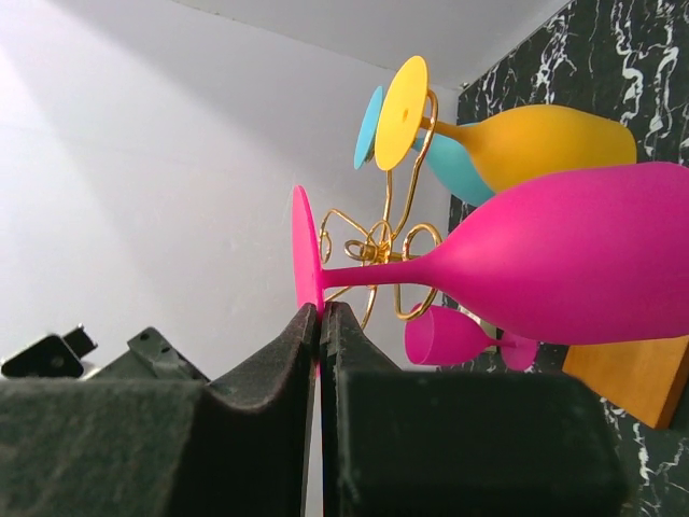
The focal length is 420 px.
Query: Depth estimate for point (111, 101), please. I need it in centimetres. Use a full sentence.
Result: Point (111, 101) appears at a camera distance of 71.0cm.
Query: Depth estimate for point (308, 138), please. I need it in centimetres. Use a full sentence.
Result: Point (308, 138) appears at a camera distance of 81.3cm.
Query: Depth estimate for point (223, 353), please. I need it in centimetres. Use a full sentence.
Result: Point (223, 353) appears at a camera distance of 73.3cm.
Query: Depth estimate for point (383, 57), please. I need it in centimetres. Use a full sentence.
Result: Point (383, 57) appears at a camera distance of 84.8cm.
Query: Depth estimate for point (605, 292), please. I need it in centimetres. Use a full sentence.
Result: Point (605, 292) appears at a camera distance of 15.2cm.
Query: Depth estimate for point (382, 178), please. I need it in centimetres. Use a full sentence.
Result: Point (382, 178) appears at a camera distance of 85.2cm.
